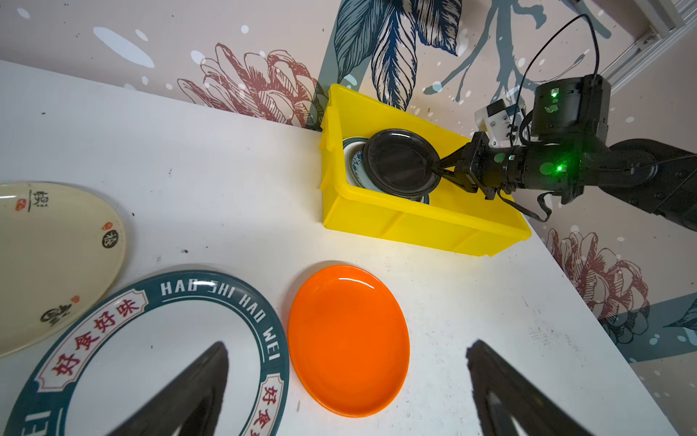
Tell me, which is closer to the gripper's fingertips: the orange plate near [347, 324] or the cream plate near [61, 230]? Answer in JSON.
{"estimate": "orange plate"}
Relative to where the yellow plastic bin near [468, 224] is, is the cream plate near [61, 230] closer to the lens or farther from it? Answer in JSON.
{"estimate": "closer"}
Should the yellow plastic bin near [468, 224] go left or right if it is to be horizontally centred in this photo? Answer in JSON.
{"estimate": "left"}
